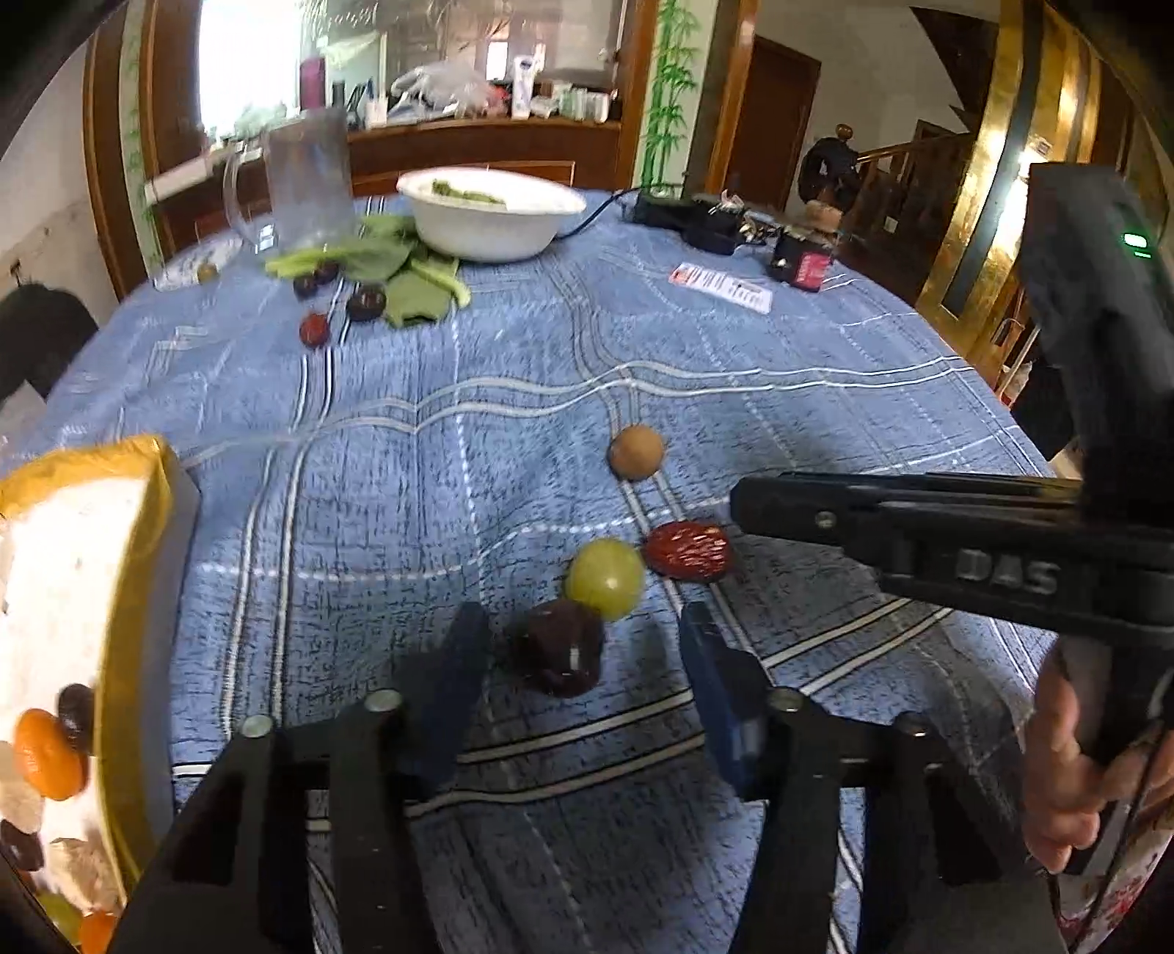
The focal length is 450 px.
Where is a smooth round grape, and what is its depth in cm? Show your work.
Location: (605, 577)
Endpoints: (575, 556), (640, 596)
Size in pixels = √((640 − 575)² + (596 − 556)²) = 76 px
Real size ≈ 2.4 cm
Distance = focal length × real size ÷ size in pixels = 450 × 2.4 ÷ 76 = 14.2 cm
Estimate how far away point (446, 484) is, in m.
0.168
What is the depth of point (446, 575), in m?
0.145
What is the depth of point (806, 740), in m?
0.062
